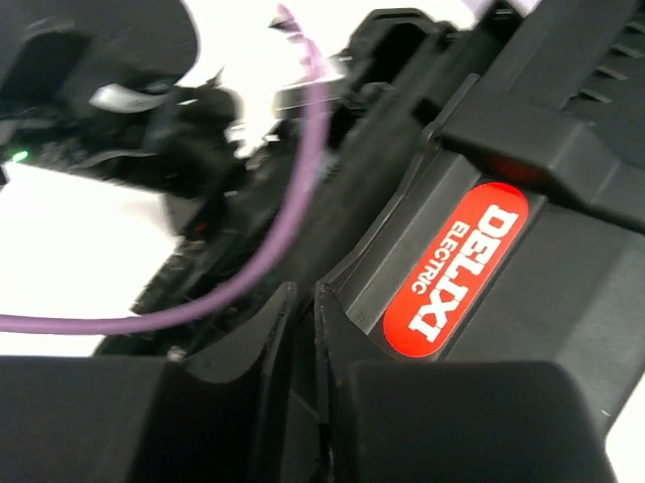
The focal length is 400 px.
Need to know the nearer one: the spot at column 119, row 114 or the spot at column 61, row 250.
The spot at column 119, row 114.
Need to know the nearer one: the spot at column 439, row 455 or the spot at column 117, row 279.
The spot at column 439, row 455.
Need to know the nearer one: the spot at column 146, row 39 or the spot at column 242, row 381.
The spot at column 242, row 381.
depth of the spot at column 159, row 156
22.5 cm.
In three-dimensional space, how far apart are the spot at column 61, row 250 and the spot at column 119, row 114?
28.1 cm.
Judging from the image, how far is the spot at column 117, row 279 from the spot at column 159, row 156?
22.6 cm.
how far the spot at column 439, row 455 from the spot at column 146, row 39
17.6 cm.
